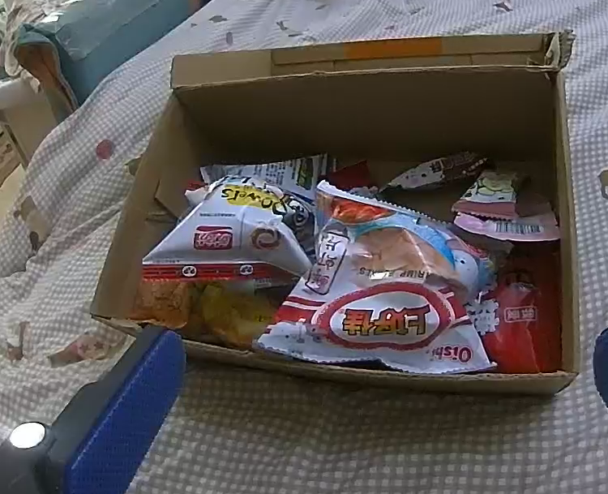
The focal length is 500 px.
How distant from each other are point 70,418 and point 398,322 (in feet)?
0.57

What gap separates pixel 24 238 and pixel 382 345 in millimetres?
475

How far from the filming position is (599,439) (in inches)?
8.97

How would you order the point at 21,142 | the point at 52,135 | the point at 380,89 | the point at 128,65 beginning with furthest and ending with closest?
the point at 21,142 → the point at 128,65 → the point at 52,135 → the point at 380,89

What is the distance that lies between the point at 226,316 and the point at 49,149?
0.40 meters

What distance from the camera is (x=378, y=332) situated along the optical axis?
0.24 meters

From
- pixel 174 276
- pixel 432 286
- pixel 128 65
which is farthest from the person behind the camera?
pixel 128 65

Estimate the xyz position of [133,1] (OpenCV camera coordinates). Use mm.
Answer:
(-285, -374, 693)

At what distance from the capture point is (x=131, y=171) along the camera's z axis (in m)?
0.54

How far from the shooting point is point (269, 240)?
0.27 meters

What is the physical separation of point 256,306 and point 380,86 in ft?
0.53

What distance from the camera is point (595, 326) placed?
28.3cm

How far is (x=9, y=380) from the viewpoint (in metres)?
0.38

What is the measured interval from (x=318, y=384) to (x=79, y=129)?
458 mm

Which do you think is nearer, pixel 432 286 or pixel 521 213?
pixel 432 286

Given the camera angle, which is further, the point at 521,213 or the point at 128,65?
the point at 128,65

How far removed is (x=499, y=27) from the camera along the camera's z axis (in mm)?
601

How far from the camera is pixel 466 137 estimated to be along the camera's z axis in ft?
1.11

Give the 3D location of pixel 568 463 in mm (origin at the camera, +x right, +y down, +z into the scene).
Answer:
(136, 122, 225)

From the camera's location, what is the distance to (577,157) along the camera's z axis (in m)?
0.40

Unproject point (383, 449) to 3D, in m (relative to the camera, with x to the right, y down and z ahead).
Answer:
(0.042, 0.119, 0.272)

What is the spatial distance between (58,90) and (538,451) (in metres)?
0.64

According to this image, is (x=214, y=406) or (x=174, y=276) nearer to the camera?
(x=174, y=276)
